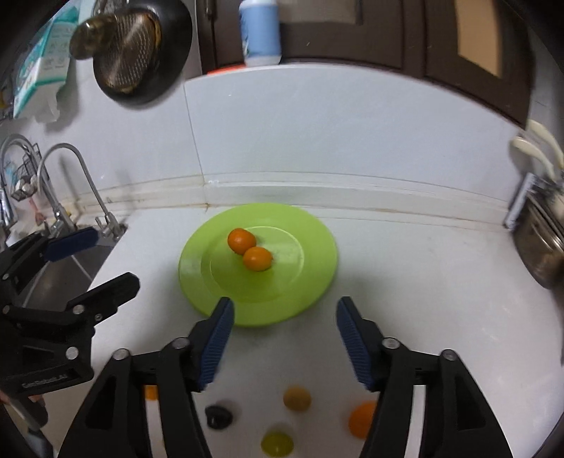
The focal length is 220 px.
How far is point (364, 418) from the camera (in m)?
0.130
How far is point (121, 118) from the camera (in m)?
0.288
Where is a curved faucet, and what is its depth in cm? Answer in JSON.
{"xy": [112, 226], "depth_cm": 36.8}
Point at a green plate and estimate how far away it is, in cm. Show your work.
Location: (300, 243)
Opposite edges: (179, 280), (336, 248)
Apparent span = sqrt((336 - 179)^2 + (280 - 248)^2) = 160 px
Physical span: about 21.6 cm
Depth = focal length * physical span / apparent span = 220 * 21.6 / 160 = 29.7 cm
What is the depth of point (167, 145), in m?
0.339
